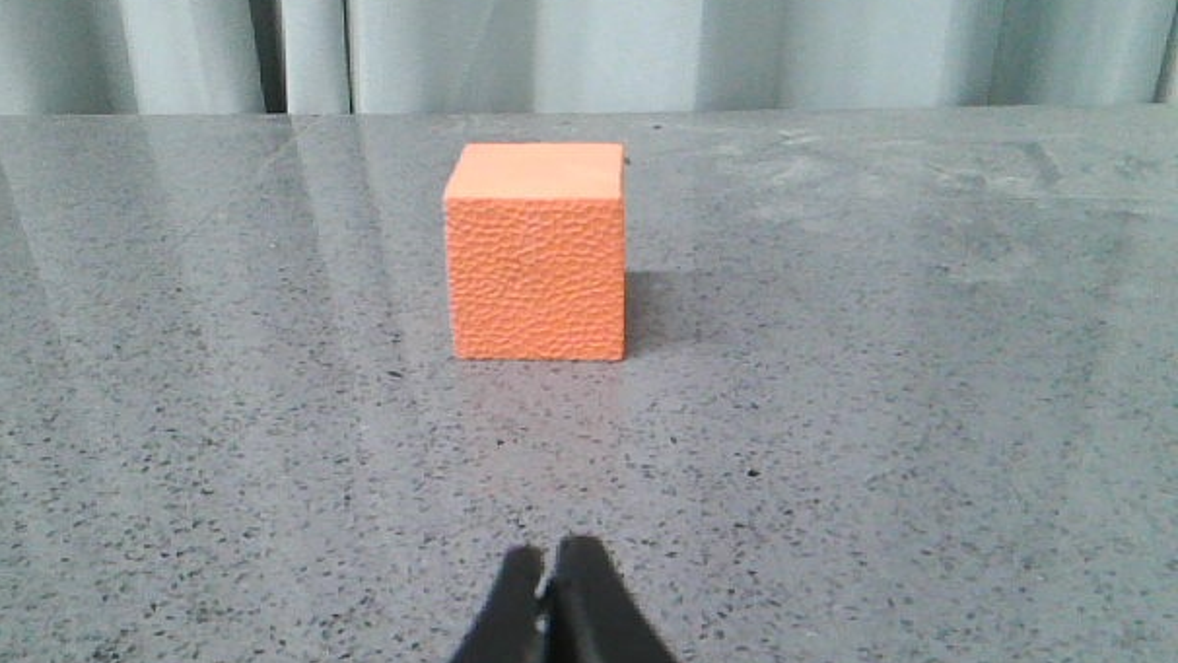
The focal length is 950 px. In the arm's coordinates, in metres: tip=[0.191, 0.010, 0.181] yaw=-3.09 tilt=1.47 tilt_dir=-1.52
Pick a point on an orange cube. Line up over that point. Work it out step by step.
Orange cube: pixel (539, 253)
Where the gripper would land: below the picture
Gap right in the picture ≈ -0.008 m
Gap up in the picture ≈ 0.208 m
Picture right, in the arm's axes = (cos(yaw), sin(yaw)) = (cos(-3.09), sin(-3.09)) = (-0.999, -0.052)
Picture up, in the arm's axes = (-sin(yaw), cos(yaw)) = (0.052, -0.999)
Move = gap right · picture right + gap up · picture up = -0.008 · (-0.999, -0.052) + 0.208 · (0.052, -0.999) = (0.019, -0.207) m
Goal = tip + move = (0.191, 0.010) + (0.019, -0.207) = (0.210, -0.197) m
Length of the move = √(0.019² + (-0.207)²) = 0.208 m
Lined up before moving (within 0.02 m)? 0.208 ≥ 0.02, so no
